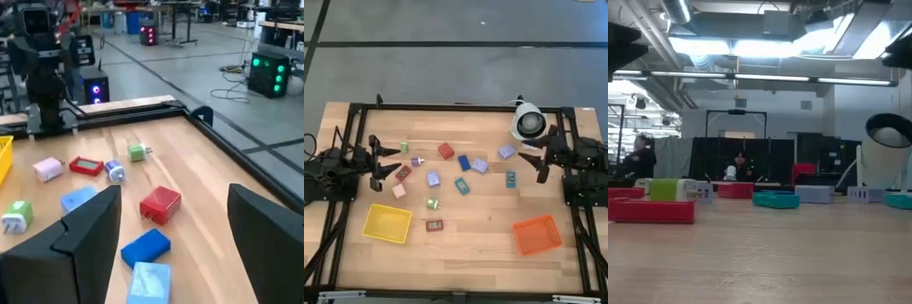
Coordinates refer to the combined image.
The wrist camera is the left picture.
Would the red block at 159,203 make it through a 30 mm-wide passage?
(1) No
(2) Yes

1

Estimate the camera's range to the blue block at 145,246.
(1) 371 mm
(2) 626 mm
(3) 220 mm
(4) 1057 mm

1

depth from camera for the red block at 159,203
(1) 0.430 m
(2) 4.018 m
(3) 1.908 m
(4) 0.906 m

1

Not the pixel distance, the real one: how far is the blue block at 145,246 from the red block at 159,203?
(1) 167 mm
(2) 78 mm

2

